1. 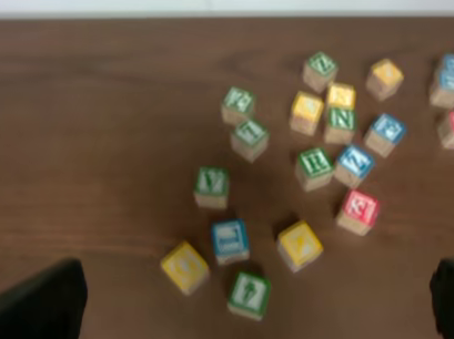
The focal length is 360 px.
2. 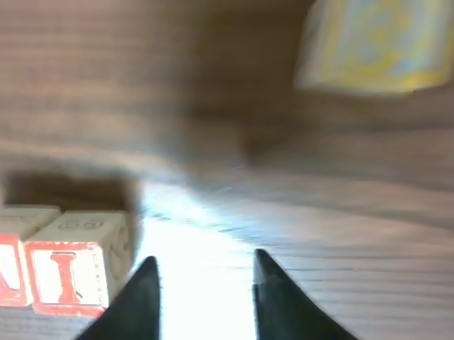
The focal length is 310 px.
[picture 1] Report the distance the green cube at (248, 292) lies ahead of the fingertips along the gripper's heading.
15.6 cm
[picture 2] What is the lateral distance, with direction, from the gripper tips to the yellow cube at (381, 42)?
right: 5.2 cm
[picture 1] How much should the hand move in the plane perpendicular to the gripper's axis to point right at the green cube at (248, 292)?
left: 0.6 cm, down: 17.5 cm
